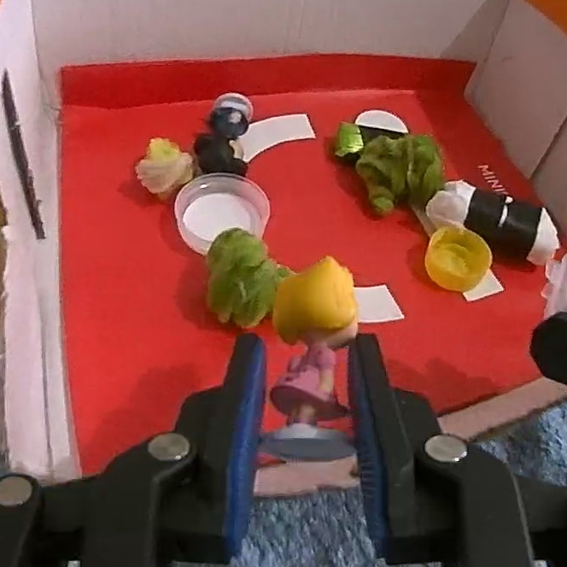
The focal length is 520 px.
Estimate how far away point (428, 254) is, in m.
0.231
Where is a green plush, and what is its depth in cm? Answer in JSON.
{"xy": [245, 278], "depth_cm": 18.5}
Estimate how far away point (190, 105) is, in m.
0.280
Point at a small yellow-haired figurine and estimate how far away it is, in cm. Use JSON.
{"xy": [316, 305], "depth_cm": 11.7}
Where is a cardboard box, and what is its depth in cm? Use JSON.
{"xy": [563, 85], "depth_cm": 26.5}
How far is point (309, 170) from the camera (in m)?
0.269
